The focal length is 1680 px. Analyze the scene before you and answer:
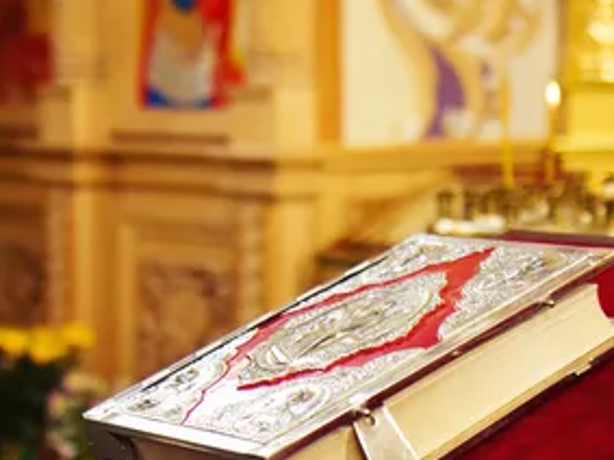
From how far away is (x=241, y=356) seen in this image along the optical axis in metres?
1.28

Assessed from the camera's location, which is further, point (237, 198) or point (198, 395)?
point (237, 198)

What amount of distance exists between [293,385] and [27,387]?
306cm

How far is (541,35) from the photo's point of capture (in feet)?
15.2

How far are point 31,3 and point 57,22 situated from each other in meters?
0.46

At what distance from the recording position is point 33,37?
539cm

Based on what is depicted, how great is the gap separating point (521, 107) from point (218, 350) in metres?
3.39

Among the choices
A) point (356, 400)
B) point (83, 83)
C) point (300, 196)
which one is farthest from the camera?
point (83, 83)

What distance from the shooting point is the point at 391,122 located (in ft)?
14.4

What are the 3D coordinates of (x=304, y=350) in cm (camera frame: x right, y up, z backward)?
(0, -9, -124)

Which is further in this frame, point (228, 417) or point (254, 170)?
point (254, 170)

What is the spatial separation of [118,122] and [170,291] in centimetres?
55

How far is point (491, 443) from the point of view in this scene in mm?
1134

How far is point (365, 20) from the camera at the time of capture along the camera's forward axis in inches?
170

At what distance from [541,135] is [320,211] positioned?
0.77 meters

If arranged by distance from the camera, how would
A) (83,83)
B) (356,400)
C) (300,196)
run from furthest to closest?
(83,83) → (300,196) → (356,400)

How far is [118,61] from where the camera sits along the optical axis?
499cm

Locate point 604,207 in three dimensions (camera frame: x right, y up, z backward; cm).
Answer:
(48, 4, -269)

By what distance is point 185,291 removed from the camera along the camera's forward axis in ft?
15.2

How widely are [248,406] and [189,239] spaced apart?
349cm

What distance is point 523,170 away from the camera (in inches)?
180

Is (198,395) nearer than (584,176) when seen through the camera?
Yes

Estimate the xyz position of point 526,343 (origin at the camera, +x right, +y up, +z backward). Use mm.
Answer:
(156, -82, -1193)
